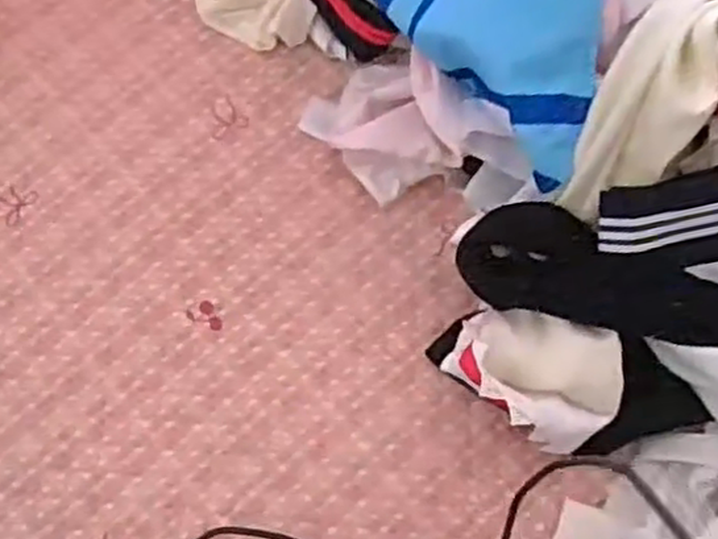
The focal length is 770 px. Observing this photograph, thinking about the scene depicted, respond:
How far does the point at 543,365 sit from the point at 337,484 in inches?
5.97

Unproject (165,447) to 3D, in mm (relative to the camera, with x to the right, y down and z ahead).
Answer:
(-133, 123, 506)

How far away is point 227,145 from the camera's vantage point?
1.956 ft

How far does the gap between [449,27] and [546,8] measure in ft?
0.185

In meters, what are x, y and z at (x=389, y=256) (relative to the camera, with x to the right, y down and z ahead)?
(0.018, -0.007, 0.592)

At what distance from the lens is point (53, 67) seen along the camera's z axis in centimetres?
59.3

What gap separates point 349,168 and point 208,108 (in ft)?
0.392

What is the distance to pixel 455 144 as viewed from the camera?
0.581 meters

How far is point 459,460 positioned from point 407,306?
0.377 ft

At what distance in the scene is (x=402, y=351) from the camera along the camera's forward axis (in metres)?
0.570

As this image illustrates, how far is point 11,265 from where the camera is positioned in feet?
1.722

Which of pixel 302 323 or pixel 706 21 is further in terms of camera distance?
pixel 302 323

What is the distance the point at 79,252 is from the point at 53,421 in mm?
126

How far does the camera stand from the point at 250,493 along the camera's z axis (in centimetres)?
51.1

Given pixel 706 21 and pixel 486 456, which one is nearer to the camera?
pixel 706 21

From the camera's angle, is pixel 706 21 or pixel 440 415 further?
pixel 440 415

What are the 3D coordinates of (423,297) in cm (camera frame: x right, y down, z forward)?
(4.2, 2.3, 58.8)

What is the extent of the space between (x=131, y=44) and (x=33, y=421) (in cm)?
31.5

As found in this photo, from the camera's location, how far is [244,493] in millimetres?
511

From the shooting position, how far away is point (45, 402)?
49.6 cm

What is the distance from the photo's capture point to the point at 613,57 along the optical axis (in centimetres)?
54.4
